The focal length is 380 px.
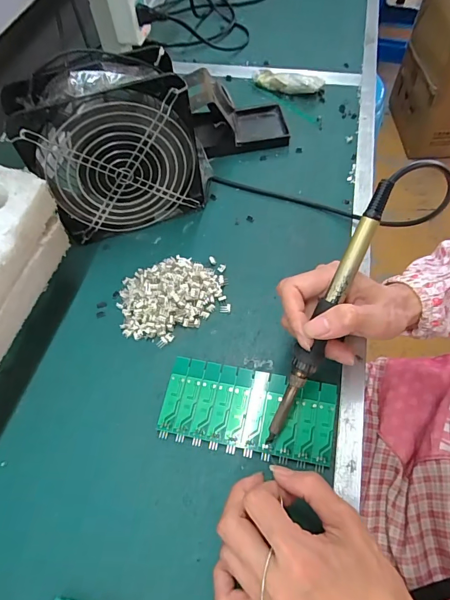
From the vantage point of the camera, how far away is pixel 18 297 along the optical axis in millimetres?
300

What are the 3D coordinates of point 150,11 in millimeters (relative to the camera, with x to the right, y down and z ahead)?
(-103, -398, 539)

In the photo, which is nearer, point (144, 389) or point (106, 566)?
point (106, 566)

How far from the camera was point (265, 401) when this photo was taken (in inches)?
12.04

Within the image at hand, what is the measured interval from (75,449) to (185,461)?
3.61 inches

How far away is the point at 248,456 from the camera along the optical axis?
29.1 cm

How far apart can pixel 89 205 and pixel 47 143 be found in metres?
0.073

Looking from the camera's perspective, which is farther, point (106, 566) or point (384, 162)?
point (384, 162)

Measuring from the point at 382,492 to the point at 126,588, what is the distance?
0.282 m

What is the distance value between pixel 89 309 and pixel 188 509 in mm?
206

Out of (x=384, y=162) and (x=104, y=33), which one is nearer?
(x=104, y=33)

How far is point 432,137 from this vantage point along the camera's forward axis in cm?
150.6

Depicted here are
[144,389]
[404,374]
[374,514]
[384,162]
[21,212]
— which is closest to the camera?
[21,212]

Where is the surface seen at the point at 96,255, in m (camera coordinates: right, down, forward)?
(-0.138, -0.048, 0.411)

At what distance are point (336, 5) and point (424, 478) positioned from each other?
852mm

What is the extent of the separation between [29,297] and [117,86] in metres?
0.183

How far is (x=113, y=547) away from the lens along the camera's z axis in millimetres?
269

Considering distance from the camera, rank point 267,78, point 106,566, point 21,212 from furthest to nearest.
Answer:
point 267,78
point 21,212
point 106,566

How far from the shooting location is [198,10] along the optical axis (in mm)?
673

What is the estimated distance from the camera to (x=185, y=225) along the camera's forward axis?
429mm

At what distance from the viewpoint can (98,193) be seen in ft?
1.225

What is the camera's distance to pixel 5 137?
1.013 ft

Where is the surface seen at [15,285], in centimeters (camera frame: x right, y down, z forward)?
(-16.3, -1.1, 29.8)
